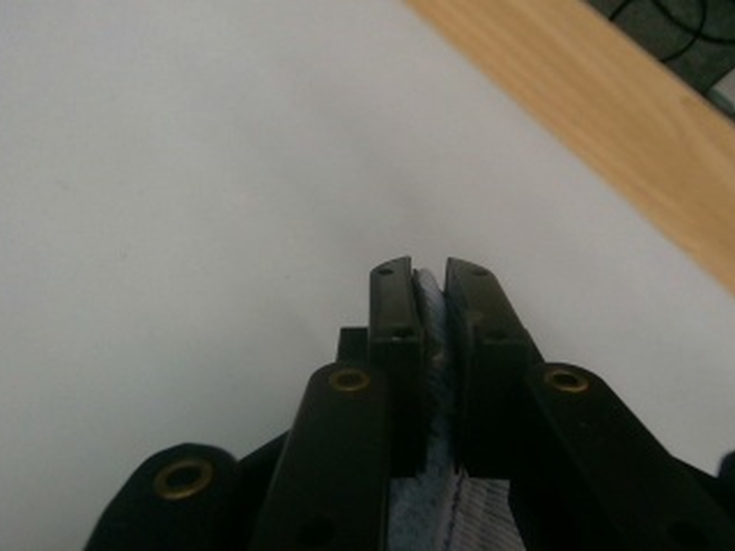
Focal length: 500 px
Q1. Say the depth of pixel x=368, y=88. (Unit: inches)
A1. 7.7 inches.

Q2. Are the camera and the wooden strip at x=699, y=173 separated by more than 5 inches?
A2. Yes.

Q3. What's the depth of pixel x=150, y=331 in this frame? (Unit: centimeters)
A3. 15.4 centimeters.

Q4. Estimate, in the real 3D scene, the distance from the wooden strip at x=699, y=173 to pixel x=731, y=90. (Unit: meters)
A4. 1.105 meters.

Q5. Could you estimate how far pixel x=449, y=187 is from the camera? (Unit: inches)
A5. 7.2 inches.

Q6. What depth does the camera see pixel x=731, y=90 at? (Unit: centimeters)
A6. 105.4 centimeters.

